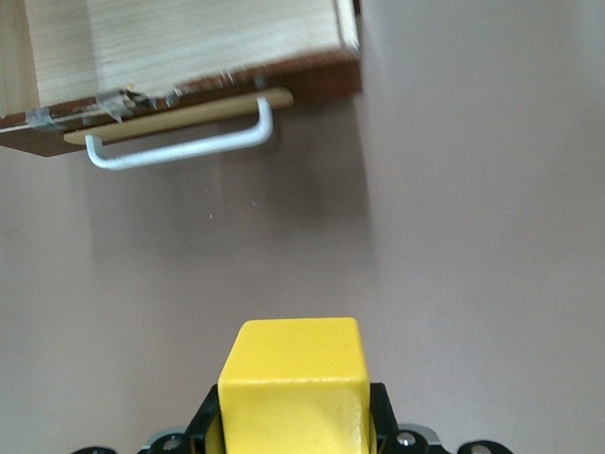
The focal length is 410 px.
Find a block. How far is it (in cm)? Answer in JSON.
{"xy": [293, 407], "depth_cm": 13.3}
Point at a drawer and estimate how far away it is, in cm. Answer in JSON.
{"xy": [176, 43], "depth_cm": 37.7}
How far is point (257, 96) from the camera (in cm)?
32.4
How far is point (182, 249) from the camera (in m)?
0.496
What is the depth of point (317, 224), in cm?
47.1
